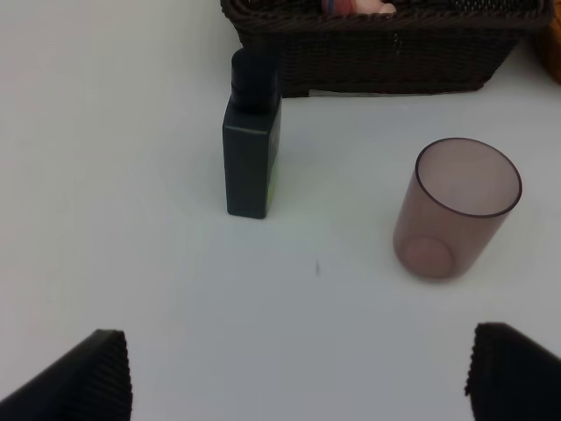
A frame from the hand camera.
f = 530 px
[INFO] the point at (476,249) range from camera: 377 mm
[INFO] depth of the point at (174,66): 576 mm
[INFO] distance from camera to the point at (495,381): 104 mm
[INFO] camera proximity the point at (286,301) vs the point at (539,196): the point at (286,301)
